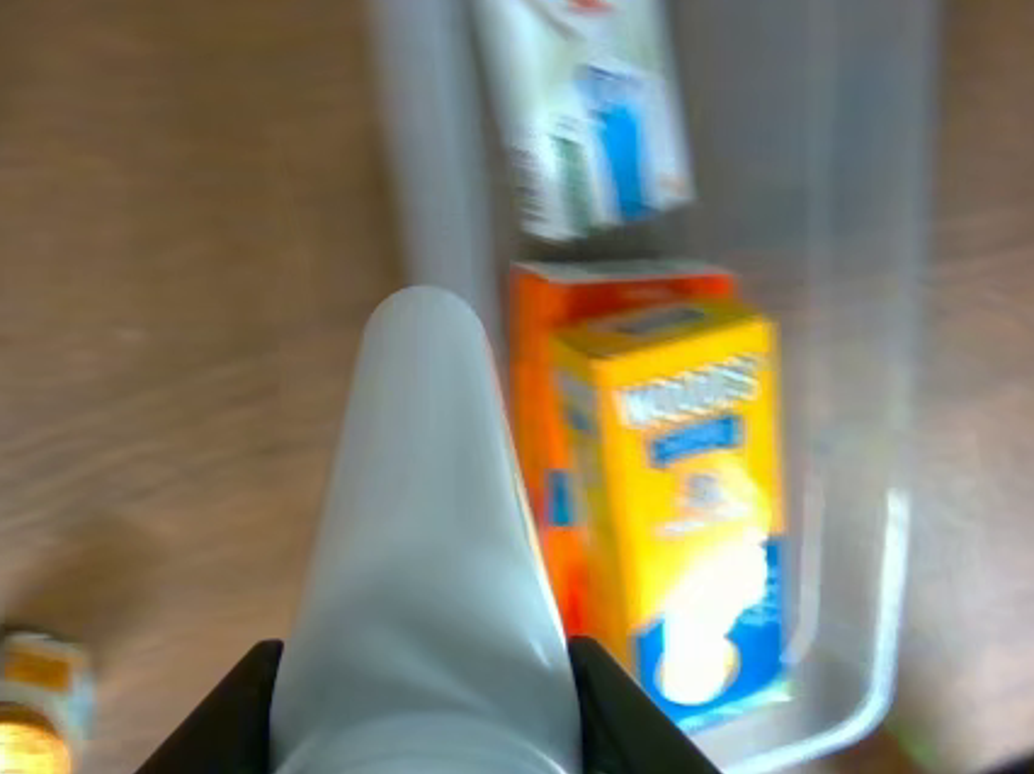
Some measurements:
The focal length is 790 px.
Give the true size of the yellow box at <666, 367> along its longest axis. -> 0.139 m
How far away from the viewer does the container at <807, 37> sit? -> 0.300 m
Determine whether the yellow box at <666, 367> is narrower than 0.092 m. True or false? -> true
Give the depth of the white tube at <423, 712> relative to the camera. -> 0.074 m
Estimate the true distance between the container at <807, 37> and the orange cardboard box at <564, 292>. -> 0.150 m
